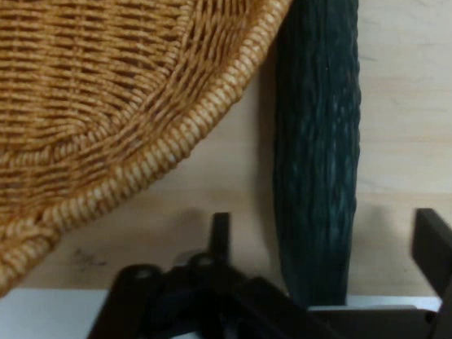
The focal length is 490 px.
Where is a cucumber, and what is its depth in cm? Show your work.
Position in the image: (318, 142)
Edges: (275, 140), (358, 143)
Span in pixels = √((358 − 275)² + (143 − 140)²) = 83 px
Real span ≈ 3.4 cm
Distance from the camera = focal length × real span ÷ span in pixels = 490 × 3.4 ÷ 83 = 20.1 cm
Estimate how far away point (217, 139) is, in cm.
22.4
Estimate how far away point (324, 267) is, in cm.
18.8
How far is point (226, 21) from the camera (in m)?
0.222
